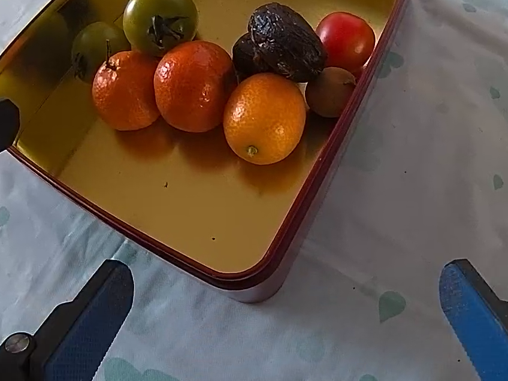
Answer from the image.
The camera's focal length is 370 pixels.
(1) Is the dark wrinkled fruit seen at (x=287, y=42) under 6 cm wide?
Solution: yes
(2) Give the horizontal direction the red tomato seen at (x=347, y=37) has to move in to be centred in the image.
Solution: left
(3) How should the dark wrinkled fruit seen at (x=287, y=42) be displaced, using the camera's left/right, up/down and forward/back directions, so that it sits where the red tomato seen at (x=347, y=37) is?
Solution: right: 3.0 cm, up: 1.3 cm and forward: 3.1 cm
